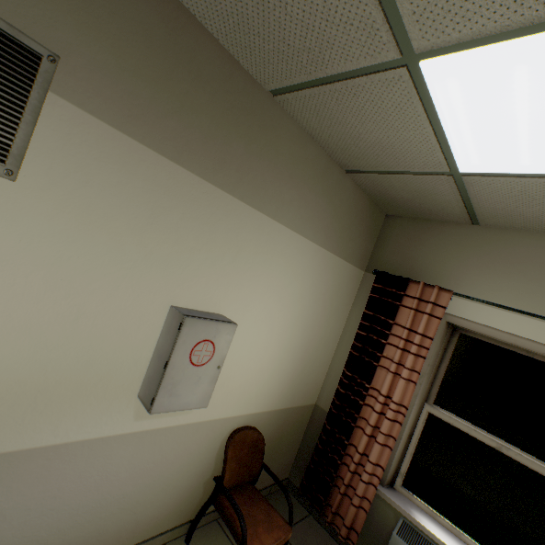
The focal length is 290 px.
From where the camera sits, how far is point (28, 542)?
5.14 feet

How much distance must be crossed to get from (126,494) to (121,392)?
0.78m

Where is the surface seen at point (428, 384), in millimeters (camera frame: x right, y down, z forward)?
(1468, 1053, 2723)

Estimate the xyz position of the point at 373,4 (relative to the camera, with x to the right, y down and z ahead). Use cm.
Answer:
(37, -99, 109)

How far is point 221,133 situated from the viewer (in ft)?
5.68

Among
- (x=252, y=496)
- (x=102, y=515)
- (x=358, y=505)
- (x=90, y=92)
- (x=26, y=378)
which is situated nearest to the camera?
(x=90, y=92)

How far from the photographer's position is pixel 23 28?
1.10 m

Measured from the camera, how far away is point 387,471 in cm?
267

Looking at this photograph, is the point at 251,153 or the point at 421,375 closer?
the point at 251,153

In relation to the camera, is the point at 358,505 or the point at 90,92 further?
the point at 358,505

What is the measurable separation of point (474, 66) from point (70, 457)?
2682mm

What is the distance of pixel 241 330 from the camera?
2242mm

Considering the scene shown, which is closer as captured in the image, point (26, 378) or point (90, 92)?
point (90, 92)

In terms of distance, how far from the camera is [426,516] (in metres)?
2.46

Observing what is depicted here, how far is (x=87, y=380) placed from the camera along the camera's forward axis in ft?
5.14

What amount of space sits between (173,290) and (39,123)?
97cm

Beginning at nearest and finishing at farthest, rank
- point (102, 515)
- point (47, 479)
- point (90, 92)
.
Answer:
1. point (90, 92)
2. point (47, 479)
3. point (102, 515)

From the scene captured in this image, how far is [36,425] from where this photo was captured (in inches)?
57.2

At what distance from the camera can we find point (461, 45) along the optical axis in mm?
1129

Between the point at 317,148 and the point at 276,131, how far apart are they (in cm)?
45

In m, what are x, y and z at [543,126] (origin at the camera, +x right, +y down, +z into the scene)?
(1.24, -0.67, 1.33)

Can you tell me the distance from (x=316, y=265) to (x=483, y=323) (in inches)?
59.5

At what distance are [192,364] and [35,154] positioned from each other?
49.5 inches
